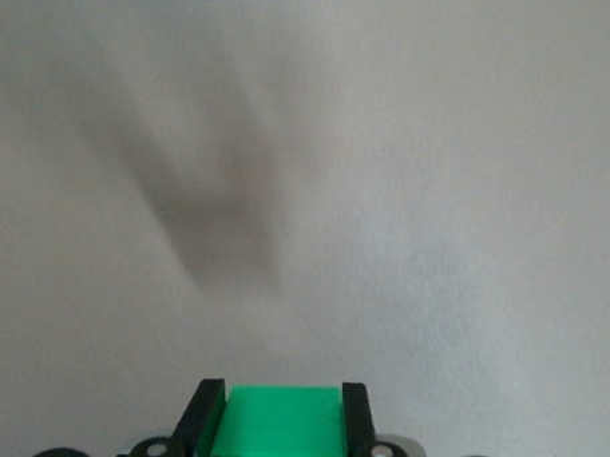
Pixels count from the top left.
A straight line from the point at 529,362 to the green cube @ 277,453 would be 16 centimeters long.
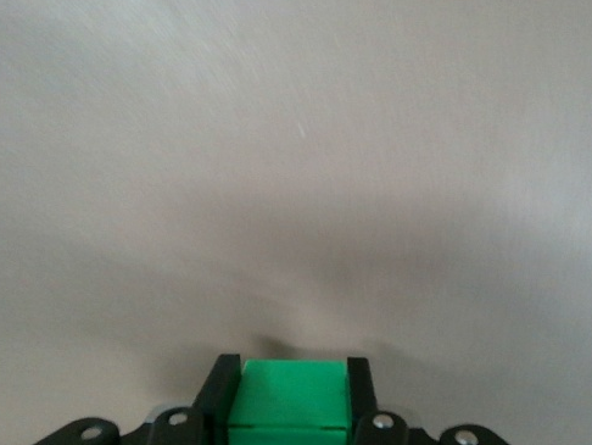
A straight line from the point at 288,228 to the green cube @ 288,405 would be 7 centimeters long.
